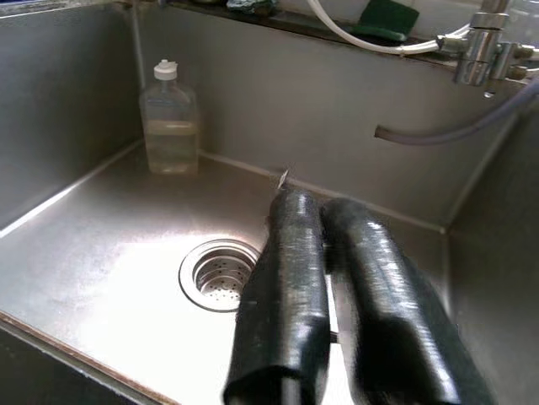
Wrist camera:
Relative to the photo, should the round drain strainer be pushed down or up so it arrives at the bottle?
Up.
Is the bottle too wide to fit between gripper fingers opened all the way to 20 cm? Reply YES or NO.
NO.
Which way does the bottle need to move, left or right, to be horizontally centred in the photo?
Right.
